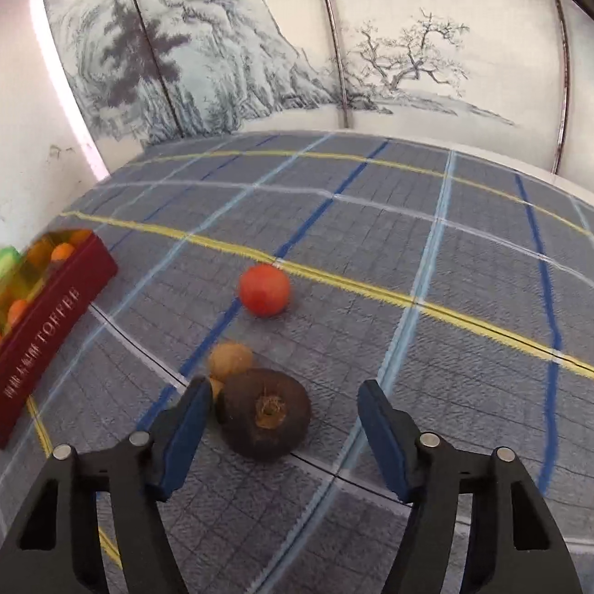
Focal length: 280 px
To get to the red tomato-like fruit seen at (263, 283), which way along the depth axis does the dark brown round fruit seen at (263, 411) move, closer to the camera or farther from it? Farther
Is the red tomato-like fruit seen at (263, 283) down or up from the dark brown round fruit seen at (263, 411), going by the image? Up
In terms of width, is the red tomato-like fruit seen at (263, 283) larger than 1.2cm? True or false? True
